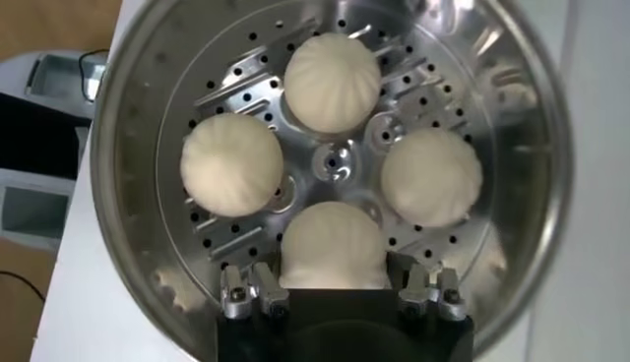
How much distance separates the camera from the point at x=141, y=201? Reply in plain English.
About 9.2 inches.
camera to the steel pot seen at x=129, y=149 longer than camera to the point at x=144, y=341? Return a boolean.
false
What's the range from the camera to the point at x=519, y=34? Reply in plain English.
It's about 8.2 inches away.
